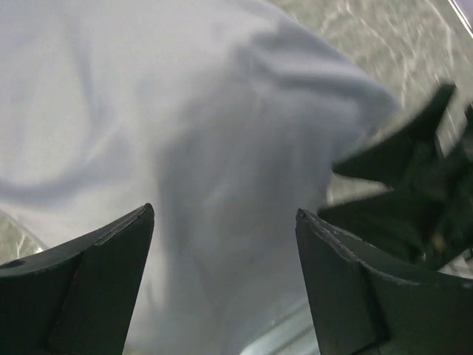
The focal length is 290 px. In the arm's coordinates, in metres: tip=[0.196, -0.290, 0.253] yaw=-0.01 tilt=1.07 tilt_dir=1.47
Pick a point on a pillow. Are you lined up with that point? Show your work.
Pillow: pixel (208, 110)
Spot straight below the gripper: (211, 219)
Error right in the picture ≈ -0.007 m
Error up in the picture ≈ 0.077 m
Picture right, in the arm's axes = (cos(yaw), sin(yaw)) = (cos(-0.01), sin(-0.01)) = (1.000, -0.010)
Picture up, in the arm's axes = (-sin(yaw), cos(yaw)) = (0.010, 1.000)
Move = error right * picture right + error up * picture up = -0.007 * (1.000, -0.010) + 0.077 * (0.010, 1.000) = (-0.006, 0.077) m
Goal = tip + move = (0.196, -0.290) + (-0.006, 0.077) = (0.190, -0.213) m
Distance to move = sqrt((-0.006)^2 + 0.077^2) = 0.077 m
Lined up (within 0.02 m)? 0.077 >= 0.02, so no
